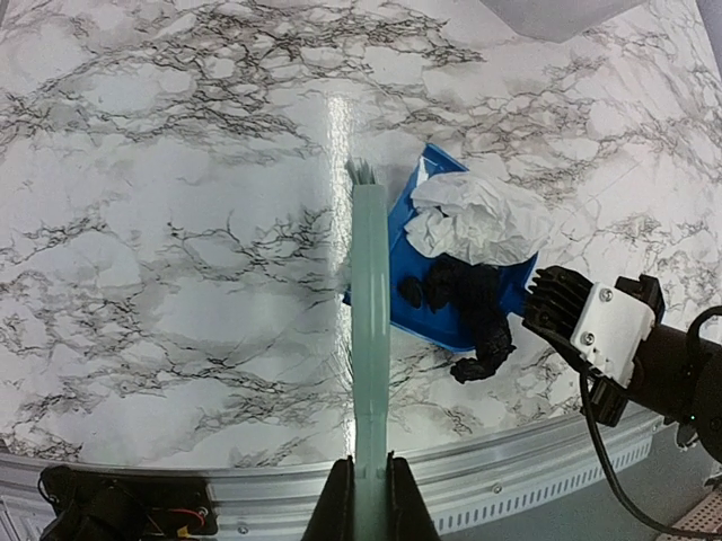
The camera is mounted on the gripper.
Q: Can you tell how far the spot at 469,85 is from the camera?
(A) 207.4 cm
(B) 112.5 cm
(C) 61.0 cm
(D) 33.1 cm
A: (D) 33.1 cm
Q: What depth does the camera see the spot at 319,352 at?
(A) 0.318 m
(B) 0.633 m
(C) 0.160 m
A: (A) 0.318 m
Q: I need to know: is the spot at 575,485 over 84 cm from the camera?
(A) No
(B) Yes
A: (A) No
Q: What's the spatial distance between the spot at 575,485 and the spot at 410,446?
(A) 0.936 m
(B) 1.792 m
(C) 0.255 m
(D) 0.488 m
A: (C) 0.255 m
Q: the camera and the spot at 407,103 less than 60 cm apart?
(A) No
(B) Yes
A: (B) Yes
